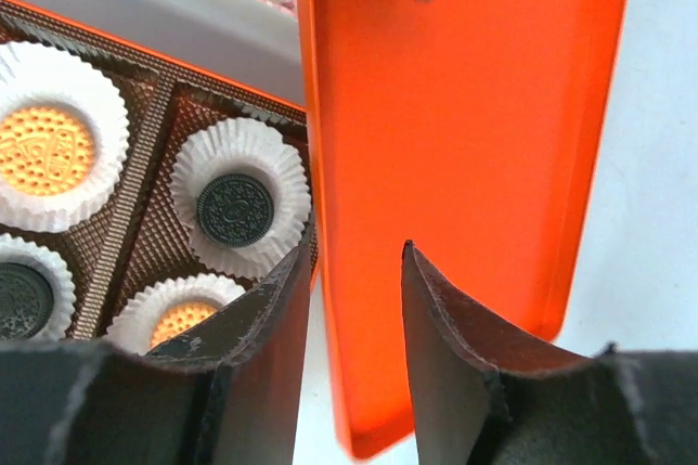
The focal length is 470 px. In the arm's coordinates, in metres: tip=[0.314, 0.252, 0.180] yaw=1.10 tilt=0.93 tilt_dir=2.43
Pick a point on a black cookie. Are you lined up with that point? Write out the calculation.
Black cookie: at (0, 305)
Going straight down, the gripper lands at: (283, 231)
Gap right in the picture ≈ -0.150 m
Gap up in the picture ≈ -0.037 m
Picture right, in the arm's axes = (cos(yaw), sin(yaw)) = (cos(1.10), sin(1.10)) = (0.454, 0.891)
Picture up, in the arm's axes = (-sin(yaw), cos(yaw)) = (-0.891, 0.454)
Move = gap right · picture right + gap up · picture up = -0.150 · (0.454, 0.891) + (-0.037) · (-0.891, 0.454) = (-0.035, -0.150) m
New position = tip + move = (0.314, 0.252) + (-0.035, -0.150) = (0.279, 0.102) m
Distance to move = √((-0.035)² + (-0.150)²) = 0.154 m
Lined up (within 0.02 m)? 0.154 ≥ 0.02, so no
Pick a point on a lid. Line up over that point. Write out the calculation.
Lid: at (456, 79)
Going straight down, the gripper lands at: (283, 231)
Gap right in the picture ≈ 0.069 m
Gap up in the picture ≈ 0.078 m
Picture right, in the arm's axes = (cos(yaw), sin(yaw)) = (cos(1.10), sin(1.10)) = (0.454, 0.891)
Picture up, in the arm's axes = (-sin(yaw), cos(yaw)) = (-0.891, 0.454)
Move = gap right · picture right + gap up · picture up = 0.069 · (0.454, 0.891) + 0.078 · (-0.891, 0.454) = (-0.038, 0.097) m
New position = tip + move = (0.314, 0.252) + (-0.038, 0.097) = (0.276, 0.349) m
Distance to move = √((-0.038)² + 0.097²) = 0.104 m
Lined up already (within 0.02 m)? 0.104 ≥ 0.02, so no
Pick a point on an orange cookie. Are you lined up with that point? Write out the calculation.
Orange cookie: at (41, 145)
Going straight down, the gripper lands at: (283, 231)
Gap right in the picture ≈ -0.131 m
Gap up in the picture ≈ 0.048 m
Picture right, in the arm's axes = (cos(yaw), sin(yaw)) = (cos(1.10), sin(1.10)) = (0.454, 0.891)
Picture up, in the arm's axes = (-sin(yaw), cos(yaw)) = (-0.891, 0.454)
Move = gap right · picture right + gap up · picture up = -0.131 · (0.454, 0.891) + 0.048 · (-0.891, 0.454) = (-0.102, -0.095) m
New position = tip + move = (0.314, 0.252) + (-0.102, -0.095) = (0.212, 0.157) m
Distance to move = √((-0.102)² + (-0.095)²) = 0.139 m
Lined up (within 0.02 m)? 0.139 ≥ 0.02, so no
